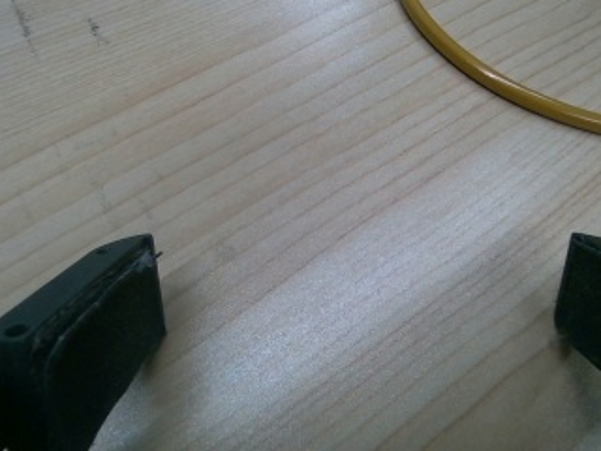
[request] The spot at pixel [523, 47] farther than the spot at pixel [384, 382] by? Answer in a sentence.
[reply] My estimate is 0.049 m.
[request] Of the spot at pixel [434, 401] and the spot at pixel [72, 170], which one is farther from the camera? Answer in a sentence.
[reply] The spot at pixel [72, 170] is farther.
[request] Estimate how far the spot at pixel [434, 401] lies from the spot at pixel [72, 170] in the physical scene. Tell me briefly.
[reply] Straight line: 0.135 m.
